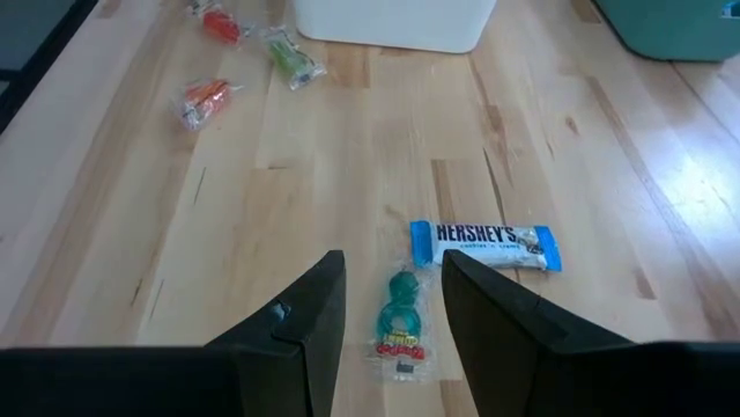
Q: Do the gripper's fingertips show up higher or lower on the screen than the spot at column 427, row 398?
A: higher
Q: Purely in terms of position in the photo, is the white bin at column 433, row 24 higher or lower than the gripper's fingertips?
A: higher
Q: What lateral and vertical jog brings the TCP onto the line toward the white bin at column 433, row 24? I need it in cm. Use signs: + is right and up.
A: (+4.8, +9.0)
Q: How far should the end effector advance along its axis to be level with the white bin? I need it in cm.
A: 27.9
